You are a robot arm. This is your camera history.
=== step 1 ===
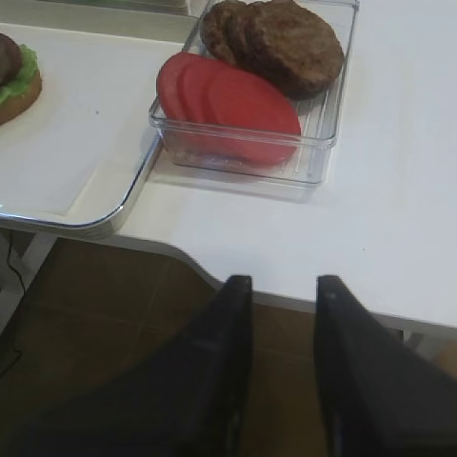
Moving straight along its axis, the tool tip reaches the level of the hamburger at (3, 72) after 28.7 cm.
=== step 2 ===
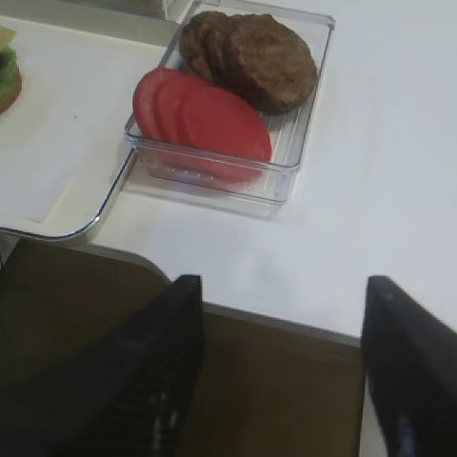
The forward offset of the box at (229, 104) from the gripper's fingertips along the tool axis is 28.8 cm.
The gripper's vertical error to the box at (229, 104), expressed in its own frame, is 1.0 cm up.
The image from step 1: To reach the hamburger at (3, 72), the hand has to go left.
